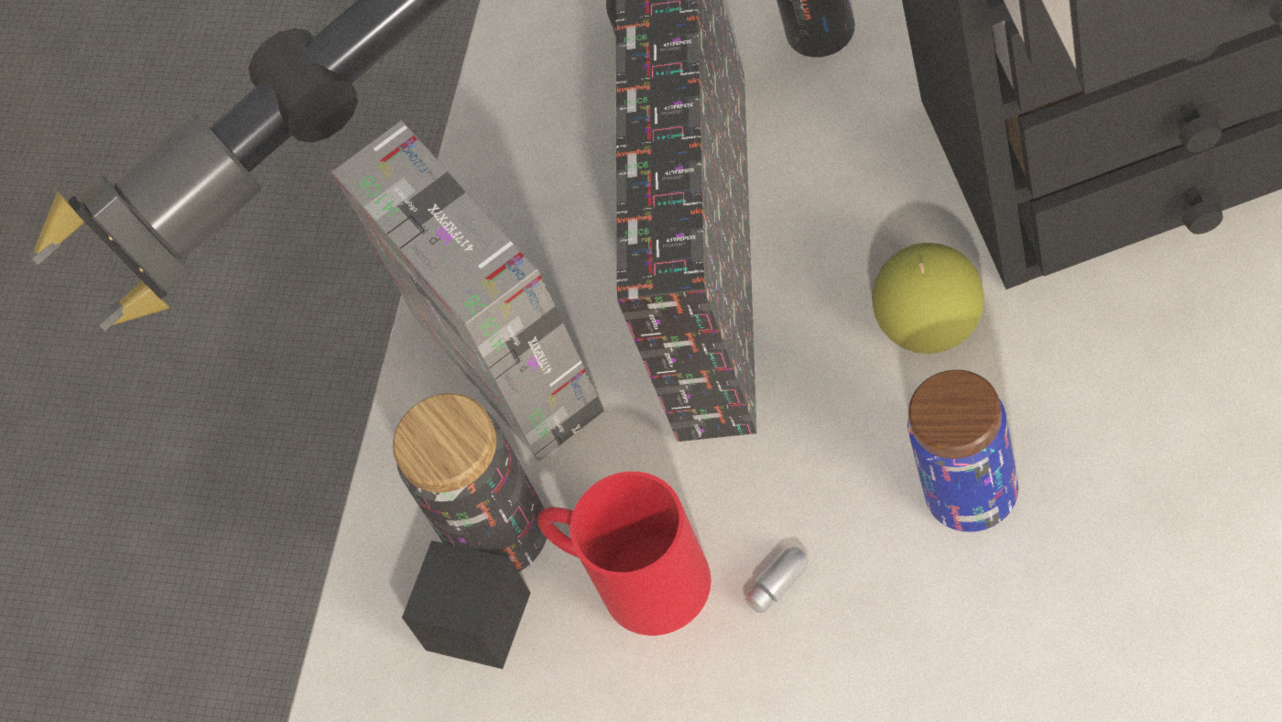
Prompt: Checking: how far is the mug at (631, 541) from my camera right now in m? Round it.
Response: 1.7 metres

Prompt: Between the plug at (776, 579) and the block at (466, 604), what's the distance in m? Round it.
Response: 0.2 metres

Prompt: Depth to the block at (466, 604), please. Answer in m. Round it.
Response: 1.7 metres

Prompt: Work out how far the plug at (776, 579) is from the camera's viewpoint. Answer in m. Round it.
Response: 1.7 metres

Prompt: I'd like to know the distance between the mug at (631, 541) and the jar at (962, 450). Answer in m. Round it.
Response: 0.3 metres

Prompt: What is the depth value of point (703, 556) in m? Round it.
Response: 1.7 metres

